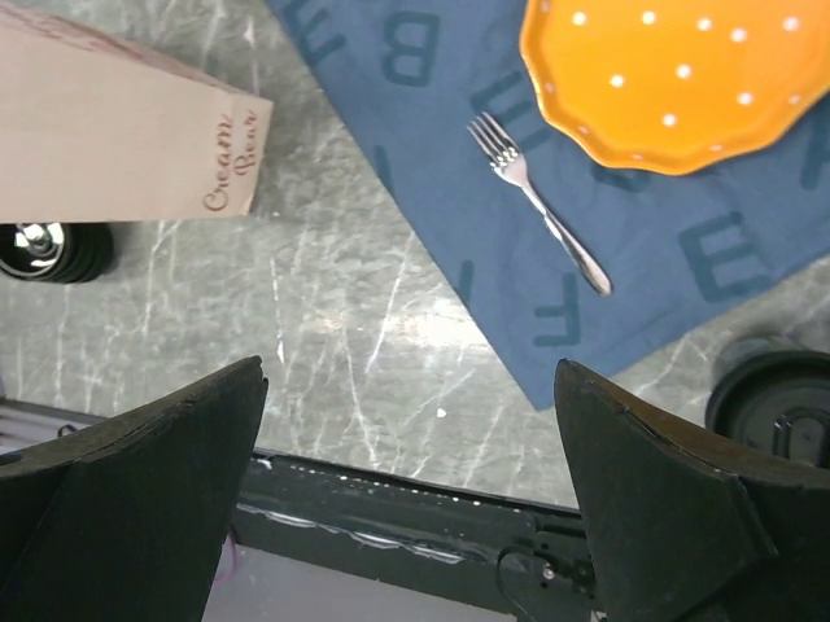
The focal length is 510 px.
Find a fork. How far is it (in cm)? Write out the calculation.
Position in the image: (509, 162)
Edge pixels: (477, 117), (600, 295)
Size in the image = sqrt((600 - 477)**2 + (295 - 117)**2) = 216 px
Actual size ~ 16.6 cm
Distance = focal length * actual size / size in the image = 510 * 16.6 / 216 = 39.2 cm
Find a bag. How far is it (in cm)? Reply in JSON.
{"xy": [117, 132], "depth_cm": 33.7}
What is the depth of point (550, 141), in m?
0.38
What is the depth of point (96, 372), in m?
0.65
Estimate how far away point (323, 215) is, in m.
0.47
